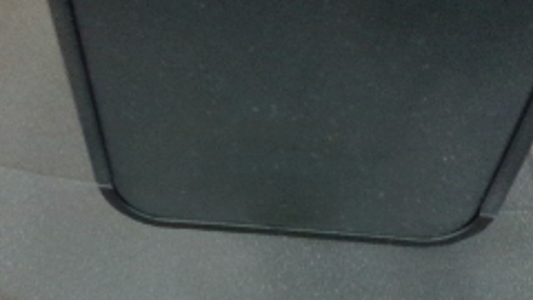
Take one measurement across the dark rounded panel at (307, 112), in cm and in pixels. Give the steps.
True span ≈ 11.3 cm
Opposite edges: (78, 112), (523, 112)
Apparent span = 523 - 78 = 445 px
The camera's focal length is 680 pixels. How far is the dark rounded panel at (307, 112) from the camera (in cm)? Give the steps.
Distance = focal length · true span / apparent span = 680 · 11.3 / 445 = 17.3 cm
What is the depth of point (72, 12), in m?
0.16
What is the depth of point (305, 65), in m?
0.16
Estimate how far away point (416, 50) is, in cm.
15.4
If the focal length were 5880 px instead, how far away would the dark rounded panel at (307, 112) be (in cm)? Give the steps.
Distance = focal length · true span / apparent span = 5880 · 11.3 / 445 = 149.3 cm
